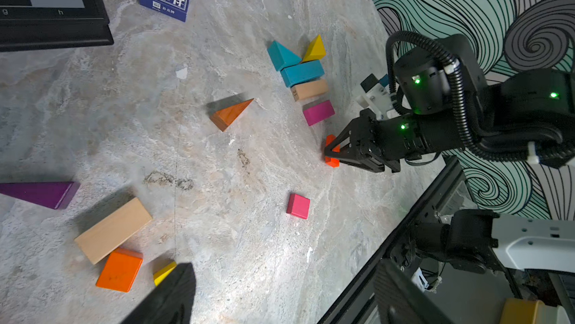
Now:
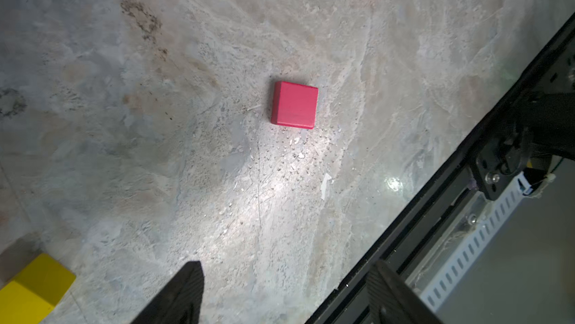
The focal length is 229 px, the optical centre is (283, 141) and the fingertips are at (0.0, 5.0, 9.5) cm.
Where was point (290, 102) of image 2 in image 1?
[297, 204]
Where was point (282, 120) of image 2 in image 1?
[292, 212]
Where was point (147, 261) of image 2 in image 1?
[216, 279]
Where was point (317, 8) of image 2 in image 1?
[310, 164]
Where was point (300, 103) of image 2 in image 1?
[301, 205]
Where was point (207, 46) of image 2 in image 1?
[265, 173]
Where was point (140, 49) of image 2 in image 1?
[240, 171]
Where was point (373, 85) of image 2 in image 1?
[334, 203]
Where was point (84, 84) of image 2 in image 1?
[216, 182]
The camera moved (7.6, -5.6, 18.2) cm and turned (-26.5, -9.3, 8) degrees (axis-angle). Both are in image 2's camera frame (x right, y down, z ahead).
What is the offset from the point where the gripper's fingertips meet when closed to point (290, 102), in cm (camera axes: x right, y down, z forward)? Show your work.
Match in image 1: (297, 204)
Lens distortion: small
Without the rotation = (297, 204) rotated by (26.5, 9.3, -8) degrees = (336, 91)
Parallax in x = 336 − 290 = 46 px
Pixels from centre = 336 − 283 = 53 px
Depth = (focal length × move right − pixels from centre × move ahead) ÷ parallax = (229 × 7.6 − 53 × 18.2) ÷ 46 = (1740.4 − 964.6) ÷ 46 = 775.8 ÷ 46 = 16.9 cm
Right of the camera ≈ 0.5 cm
Down from the camera ≈ -2.7 cm
From the fingertips = (right, down, depth) − fingertips = (0.5, -2.7, 16.9) − (0.0, 5.0, 9.5) = (0.5, -7.7, 7.4) cm
If I closed now, would that point be between the fingertips? no
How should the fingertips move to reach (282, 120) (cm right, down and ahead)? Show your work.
Match in image 1: (292, 212)
Lens distortion: small
Without the rotation = (292, 212) rotated by (26.5, 9.3, -8) degrees = (332, 99)
Parallax in x = 332 − 282 = 50 px
Pixels from centre = 332 − 283 = 49 px
Depth = (focal length × move right − pixels from centre × move ahead) ÷ parallax = (229 × 7.6 − 49 × 18.2) ÷ 50 = (1740.4 − 891.8) ÷ 50 = 848.6 ÷ 50 = 17.0 cm
Right of the camera = (x − centre x) × depth ÷ focal length = (282 − 283) × 17.0 ÷ 229 = -0.1 cm
Down from the camera = (y − centre y) × depth ÷ focal length = (120 − 141) × 17.0 ÷ 229 = -1.6 cm
From the fingertips = (right, down, depth) − fingertips = (-0.1, -1.6, 17.0) − (0.0, 5.0, 9.5) = (-0.1, -6.6, 7.5) cm
If I closed now, would that point be between the fingertips? no
